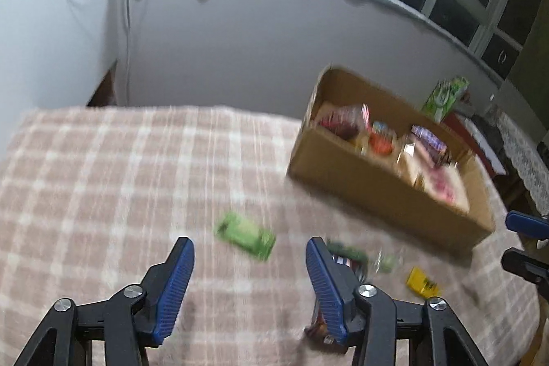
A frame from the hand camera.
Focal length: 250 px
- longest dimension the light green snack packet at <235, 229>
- 4.7 cm.
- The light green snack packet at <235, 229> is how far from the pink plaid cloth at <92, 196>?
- 12.9 cm.
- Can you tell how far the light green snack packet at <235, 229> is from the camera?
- 19.7 cm.
